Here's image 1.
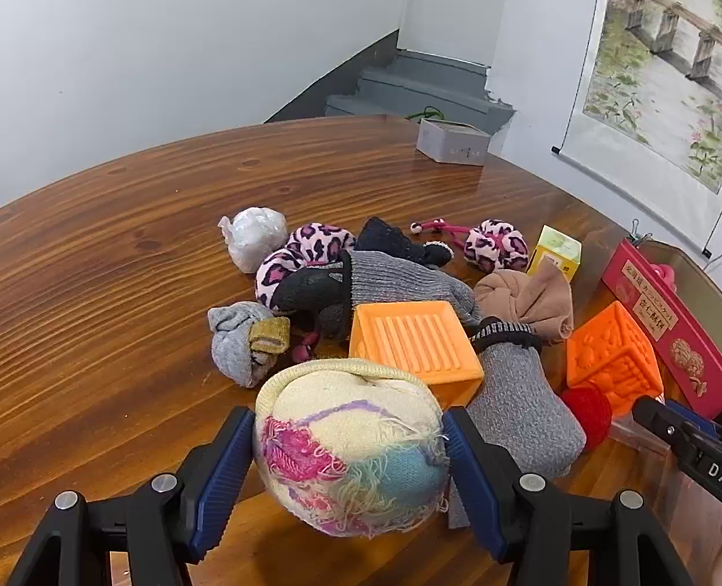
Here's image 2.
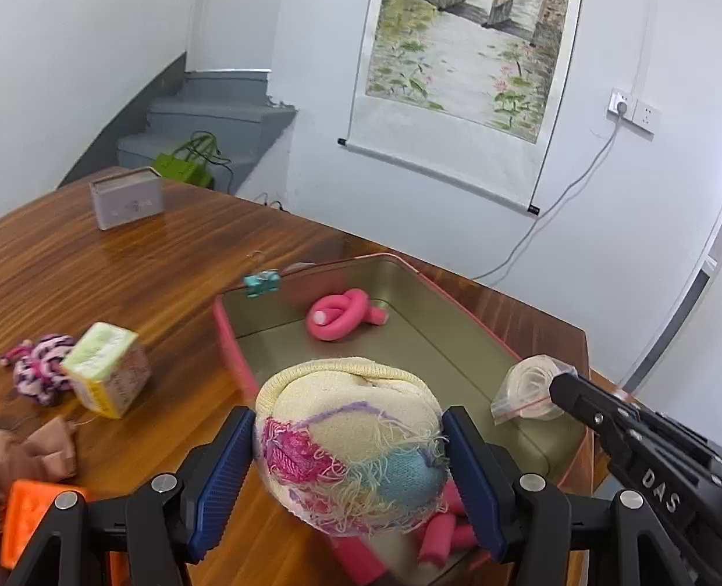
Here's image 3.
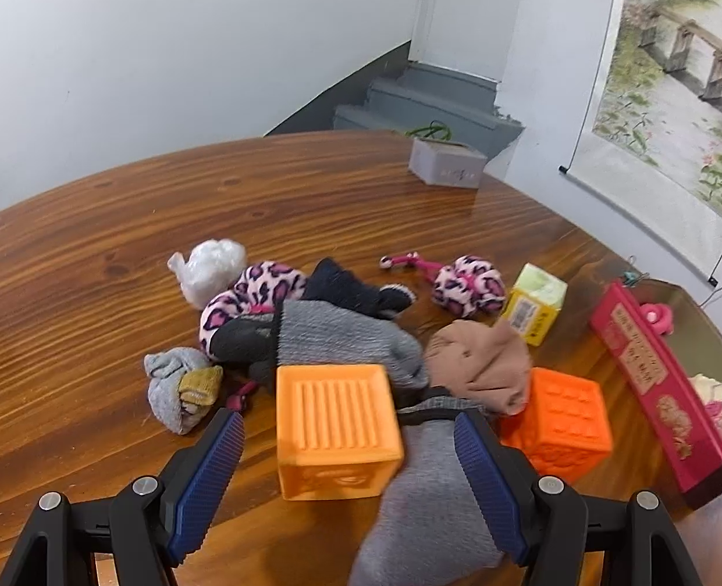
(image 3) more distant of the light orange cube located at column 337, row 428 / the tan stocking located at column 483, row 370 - The tan stocking
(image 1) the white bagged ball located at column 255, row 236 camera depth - 262 mm
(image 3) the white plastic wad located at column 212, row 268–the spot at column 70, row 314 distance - 146 mm
